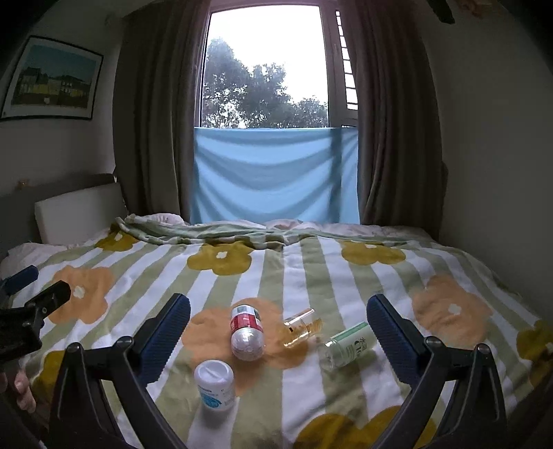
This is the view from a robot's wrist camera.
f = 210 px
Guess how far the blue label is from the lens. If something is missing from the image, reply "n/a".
Approximately 0.234m.
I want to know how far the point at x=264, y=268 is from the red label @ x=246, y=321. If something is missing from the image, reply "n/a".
Approximately 0.296m.
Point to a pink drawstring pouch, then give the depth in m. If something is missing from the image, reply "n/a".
n/a
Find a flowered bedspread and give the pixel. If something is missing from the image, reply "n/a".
x=311, y=269
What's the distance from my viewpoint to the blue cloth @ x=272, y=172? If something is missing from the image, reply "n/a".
Approximately 1.208m.
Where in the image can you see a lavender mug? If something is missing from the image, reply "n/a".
n/a
